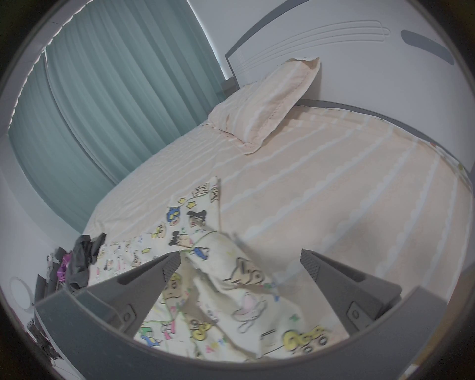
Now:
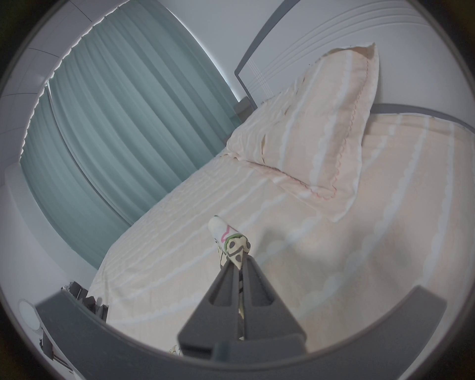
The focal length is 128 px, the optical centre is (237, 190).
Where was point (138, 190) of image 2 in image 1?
[126, 151]
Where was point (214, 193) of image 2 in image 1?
[194, 149]
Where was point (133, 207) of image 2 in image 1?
[119, 168]
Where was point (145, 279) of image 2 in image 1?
[142, 201]
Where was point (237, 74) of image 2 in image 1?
[227, 58]
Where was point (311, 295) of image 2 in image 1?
[227, 177]
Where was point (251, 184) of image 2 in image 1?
[217, 142]
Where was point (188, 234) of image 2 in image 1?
[175, 170]
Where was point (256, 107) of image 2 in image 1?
[238, 88]
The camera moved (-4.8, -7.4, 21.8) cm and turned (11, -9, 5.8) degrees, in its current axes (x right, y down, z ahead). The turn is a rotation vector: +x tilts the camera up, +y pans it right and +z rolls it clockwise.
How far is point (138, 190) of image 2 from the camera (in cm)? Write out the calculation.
Same point in image 1: (126, 151)
Lens distortion: too large to triangulate
Estimated depth ≈ 111.0 cm
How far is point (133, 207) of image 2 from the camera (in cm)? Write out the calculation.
Same point in image 1: (119, 168)
Lens distortion: too large to triangulate
Estimated depth ≈ 114.5 cm
